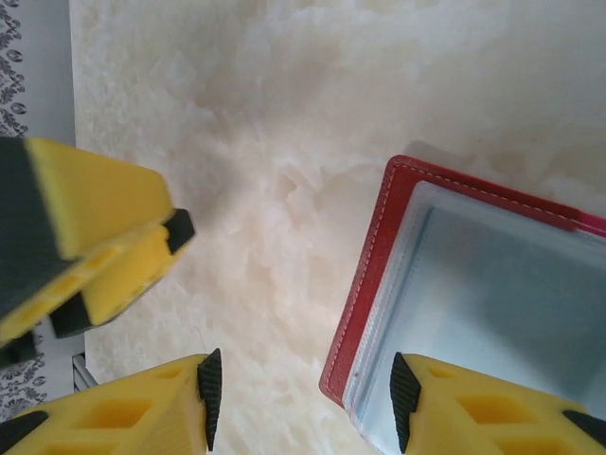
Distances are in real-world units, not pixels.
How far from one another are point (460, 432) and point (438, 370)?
0.076 ft

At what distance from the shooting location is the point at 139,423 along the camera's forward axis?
0.061m

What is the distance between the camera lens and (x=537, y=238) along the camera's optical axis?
3.75 inches

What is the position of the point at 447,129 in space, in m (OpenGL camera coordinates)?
(0.047, 0.033, -0.121)

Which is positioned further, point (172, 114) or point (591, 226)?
point (172, 114)

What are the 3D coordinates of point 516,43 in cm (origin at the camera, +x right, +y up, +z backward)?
(6.1, 5.4, -10.5)

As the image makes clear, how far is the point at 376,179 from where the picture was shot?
0.143m

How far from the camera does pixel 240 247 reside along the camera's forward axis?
0.210 metres

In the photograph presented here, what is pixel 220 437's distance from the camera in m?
0.245

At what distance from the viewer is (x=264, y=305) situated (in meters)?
0.199

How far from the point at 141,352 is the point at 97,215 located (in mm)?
269

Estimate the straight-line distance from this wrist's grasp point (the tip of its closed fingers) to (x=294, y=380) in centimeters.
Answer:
10.1

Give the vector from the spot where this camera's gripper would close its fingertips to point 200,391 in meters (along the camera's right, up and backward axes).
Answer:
(-0.022, 0.001, 0.015)

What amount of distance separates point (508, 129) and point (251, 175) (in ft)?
0.411

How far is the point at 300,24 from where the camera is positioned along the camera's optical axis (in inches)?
6.44

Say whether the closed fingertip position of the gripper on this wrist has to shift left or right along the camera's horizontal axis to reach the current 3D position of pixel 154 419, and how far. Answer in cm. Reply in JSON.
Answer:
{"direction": "left", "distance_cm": 2.5}

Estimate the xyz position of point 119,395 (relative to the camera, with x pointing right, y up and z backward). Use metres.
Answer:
(-0.035, -0.031, -0.070)

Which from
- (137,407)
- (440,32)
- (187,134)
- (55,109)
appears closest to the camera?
(137,407)

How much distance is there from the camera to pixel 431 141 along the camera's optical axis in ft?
0.413

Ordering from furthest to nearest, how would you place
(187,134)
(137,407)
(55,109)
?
(55,109) > (187,134) > (137,407)

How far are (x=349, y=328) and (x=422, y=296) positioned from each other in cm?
4.2

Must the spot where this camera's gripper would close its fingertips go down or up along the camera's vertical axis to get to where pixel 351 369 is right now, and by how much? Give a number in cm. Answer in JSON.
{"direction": "down", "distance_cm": 2.0}

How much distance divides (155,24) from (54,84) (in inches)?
11.25

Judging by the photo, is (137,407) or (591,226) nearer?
(137,407)

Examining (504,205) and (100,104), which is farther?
(100,104)

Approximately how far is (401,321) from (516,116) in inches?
2.84

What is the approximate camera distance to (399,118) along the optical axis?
0.439ft
